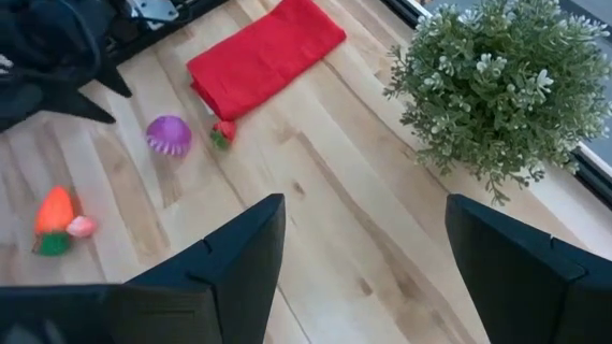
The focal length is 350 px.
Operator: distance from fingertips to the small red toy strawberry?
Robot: About 40.0 centimeters
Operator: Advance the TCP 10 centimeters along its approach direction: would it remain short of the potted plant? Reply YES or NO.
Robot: YES
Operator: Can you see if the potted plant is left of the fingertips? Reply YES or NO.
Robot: NO
